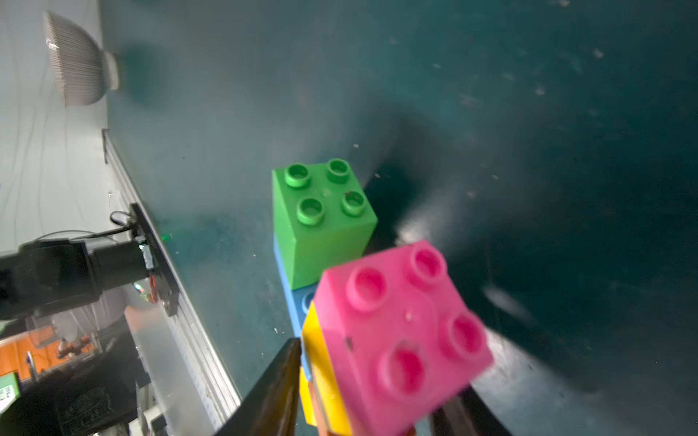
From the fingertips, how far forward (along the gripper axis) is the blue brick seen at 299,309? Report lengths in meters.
0.012 m
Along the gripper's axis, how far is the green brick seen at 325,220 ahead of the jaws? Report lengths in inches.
0.6 in
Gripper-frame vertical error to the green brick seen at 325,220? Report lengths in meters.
Up: 0.047 m
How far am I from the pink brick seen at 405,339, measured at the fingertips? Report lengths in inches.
1.7 in
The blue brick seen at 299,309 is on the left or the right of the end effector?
Left
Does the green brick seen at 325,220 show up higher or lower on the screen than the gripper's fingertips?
Higher
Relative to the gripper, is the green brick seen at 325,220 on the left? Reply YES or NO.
YES
